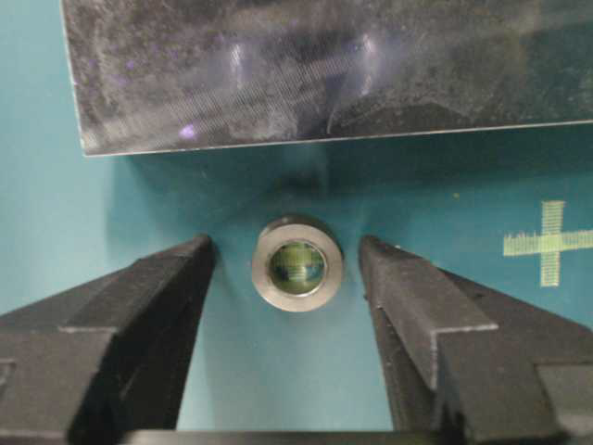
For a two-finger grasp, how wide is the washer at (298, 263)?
1.0 inches.
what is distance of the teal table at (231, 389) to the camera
7.2 inches.
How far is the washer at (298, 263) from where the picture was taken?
6.8 inches.
